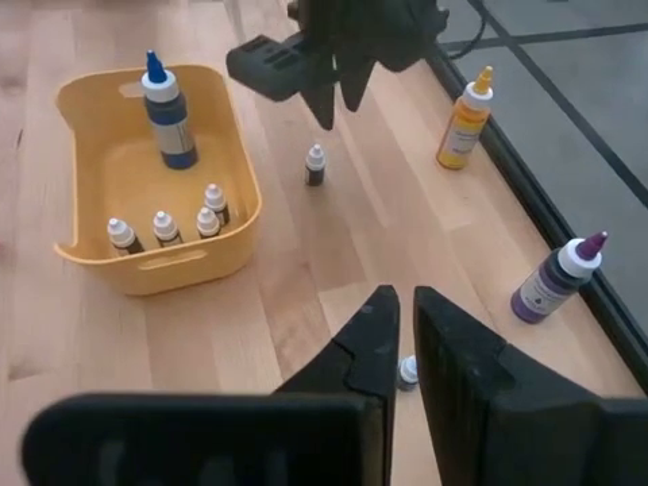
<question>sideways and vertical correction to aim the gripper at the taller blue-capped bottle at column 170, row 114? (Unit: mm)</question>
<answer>Left 179 millimeters and up 26 millimeters.</answer>
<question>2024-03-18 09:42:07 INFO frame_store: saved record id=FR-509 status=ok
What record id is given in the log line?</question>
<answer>The record id is FR-509.</answer>
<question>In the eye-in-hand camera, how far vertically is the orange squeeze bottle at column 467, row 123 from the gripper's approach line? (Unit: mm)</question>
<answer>Up 13 millimeters.</answer>
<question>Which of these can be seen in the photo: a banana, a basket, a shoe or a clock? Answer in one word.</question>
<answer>Basket</answer>
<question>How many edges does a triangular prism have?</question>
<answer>Nine edges</answer>
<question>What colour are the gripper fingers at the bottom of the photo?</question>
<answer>Black</answer>
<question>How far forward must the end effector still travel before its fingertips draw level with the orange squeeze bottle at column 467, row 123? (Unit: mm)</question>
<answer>359 millimeters.</answer>
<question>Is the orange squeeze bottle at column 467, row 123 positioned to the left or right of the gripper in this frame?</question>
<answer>Right.</answer>
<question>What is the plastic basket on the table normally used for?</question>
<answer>Holding small items</answer>
